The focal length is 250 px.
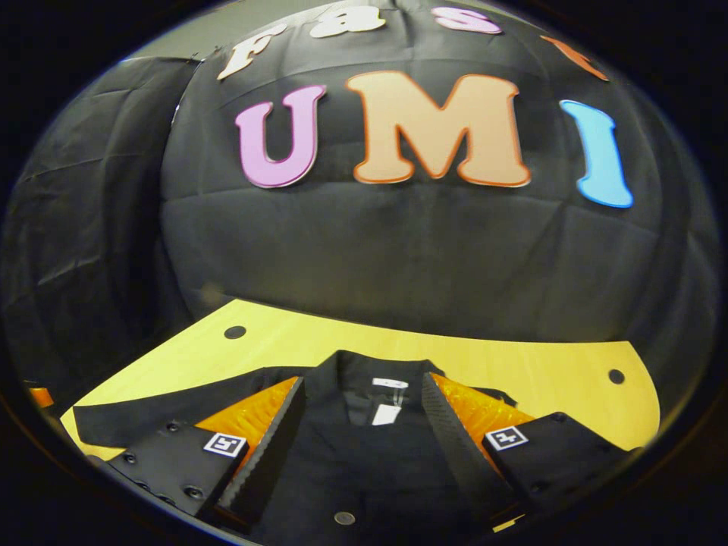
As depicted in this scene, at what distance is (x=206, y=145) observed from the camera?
21.55 inches

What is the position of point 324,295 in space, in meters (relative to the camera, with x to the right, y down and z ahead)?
(-0.092, 0.058, 0.585)

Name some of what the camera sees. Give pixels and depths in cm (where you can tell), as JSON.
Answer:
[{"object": "outstretched sleeve", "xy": [179, 409], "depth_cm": 22.6}, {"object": "collar", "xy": [368, 367], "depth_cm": 37.5}, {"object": "round button", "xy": [344, 518]}]

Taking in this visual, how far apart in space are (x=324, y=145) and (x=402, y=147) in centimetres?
16.7

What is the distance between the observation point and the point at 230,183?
0.563 m

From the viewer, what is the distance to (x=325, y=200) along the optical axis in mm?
509

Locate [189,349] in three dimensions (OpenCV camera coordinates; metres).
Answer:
(-0.347, 0.162, 0.384)

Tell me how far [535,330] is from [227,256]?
2.663 feet

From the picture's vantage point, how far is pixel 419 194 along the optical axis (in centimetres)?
44.6

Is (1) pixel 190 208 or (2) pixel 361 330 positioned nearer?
(2) pixel 361 330

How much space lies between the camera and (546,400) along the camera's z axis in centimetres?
26.1

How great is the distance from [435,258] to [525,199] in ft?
0.745

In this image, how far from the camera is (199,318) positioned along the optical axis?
80.4cm

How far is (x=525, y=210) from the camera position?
387 millimetres

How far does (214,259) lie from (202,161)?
13.98 inches

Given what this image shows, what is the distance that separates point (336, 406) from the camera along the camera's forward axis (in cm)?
28.6

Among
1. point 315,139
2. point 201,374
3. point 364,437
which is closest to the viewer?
point 364,437

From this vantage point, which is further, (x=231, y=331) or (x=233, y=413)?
(x=231, y=331)
